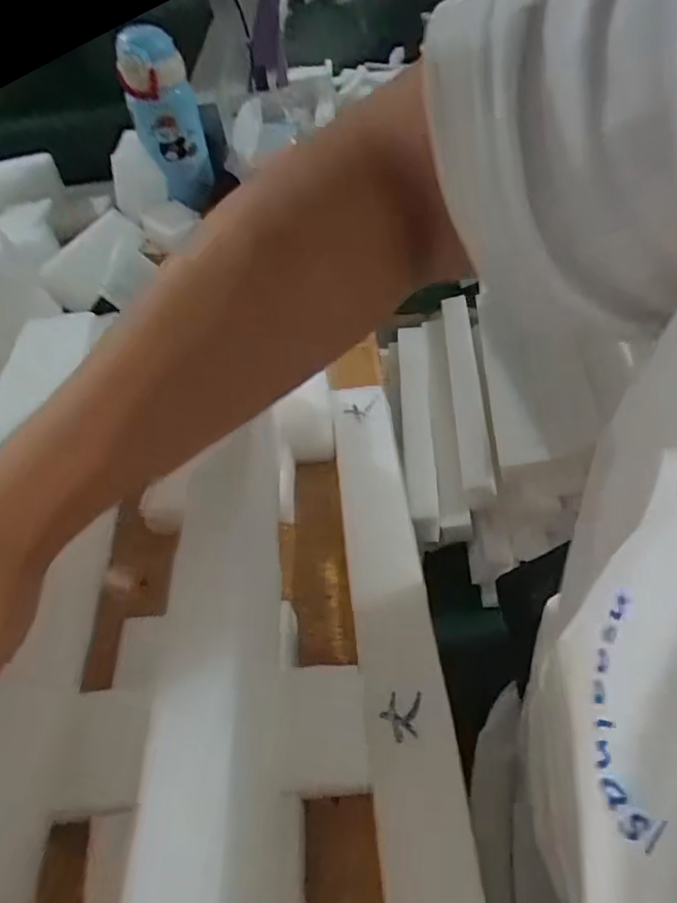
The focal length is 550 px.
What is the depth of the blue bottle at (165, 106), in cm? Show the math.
Endpoints: (133, 24), (201, 212)
Real size ≈ 23.0 cm
Apparent size = √((201 − 133)² + (212 − 24)²) = 200 px
Distance from the camera = focal length × real size / apparent size = 550 × 23.0 / 200 = 63.2 cm
